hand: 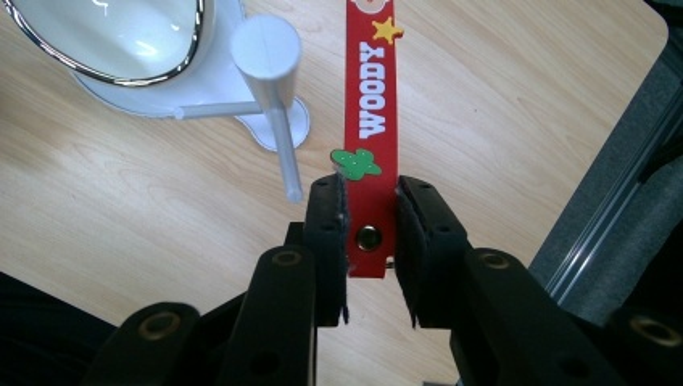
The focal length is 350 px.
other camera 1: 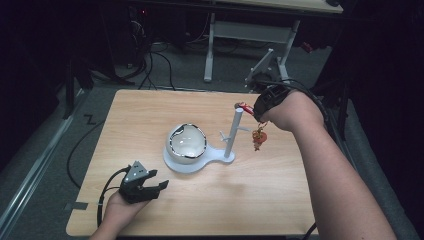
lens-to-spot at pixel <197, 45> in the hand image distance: 26.6 centimetres
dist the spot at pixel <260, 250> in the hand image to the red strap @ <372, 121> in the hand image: 28.9 centimetres
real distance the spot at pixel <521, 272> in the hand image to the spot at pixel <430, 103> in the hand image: 33.1 centimetres
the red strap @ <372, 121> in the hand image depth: 10.1 centimetres
